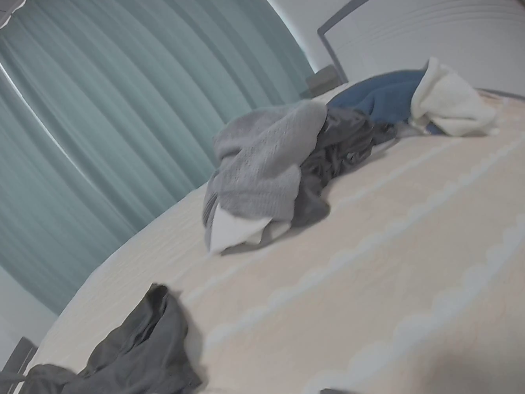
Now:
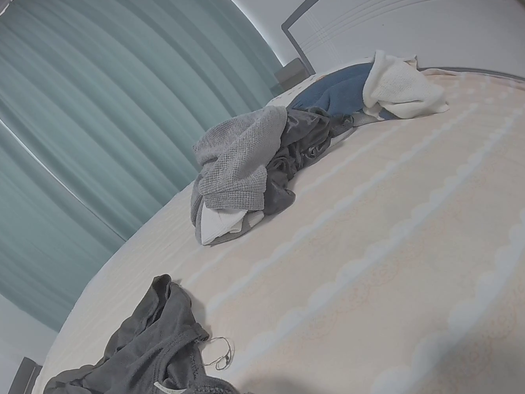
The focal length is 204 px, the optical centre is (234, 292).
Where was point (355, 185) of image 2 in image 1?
[408, 205]
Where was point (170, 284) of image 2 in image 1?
[167, 297]
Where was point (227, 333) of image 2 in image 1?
[230, 384]
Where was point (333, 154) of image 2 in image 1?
[375, 165]
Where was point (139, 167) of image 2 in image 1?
[156, 158]
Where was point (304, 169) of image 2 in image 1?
[341, 177]
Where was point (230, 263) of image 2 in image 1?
[243, 282]
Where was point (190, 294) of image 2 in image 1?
[188, 316]
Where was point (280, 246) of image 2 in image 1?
[311, 271]
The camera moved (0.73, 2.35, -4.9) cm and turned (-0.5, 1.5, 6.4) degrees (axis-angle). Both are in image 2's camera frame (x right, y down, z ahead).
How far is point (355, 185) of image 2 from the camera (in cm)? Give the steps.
In image 1: (408, 205)
Lens distortion: too large to triangulate
Estimated depth ≈ 19.0 cm
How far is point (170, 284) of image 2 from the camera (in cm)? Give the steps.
In image 1: (167, 297)
Lens distortion: small
Without the rotation = (167, 297) rotated by (0.5, -1.5, -6.4) degrees = (162, 303)
Parallax in y = 303 - 284 = 19 px
Pixels from centre = 303 - 292 = 11 px
Depth = (focal length · move down - pixels from centre · move ahead) / parallax = (204 · 2.35 - 11 · (-4.9)) / 19 = (479.4 - (-53.9)) / 19 = 533.3 / 19 = 28.1 cm
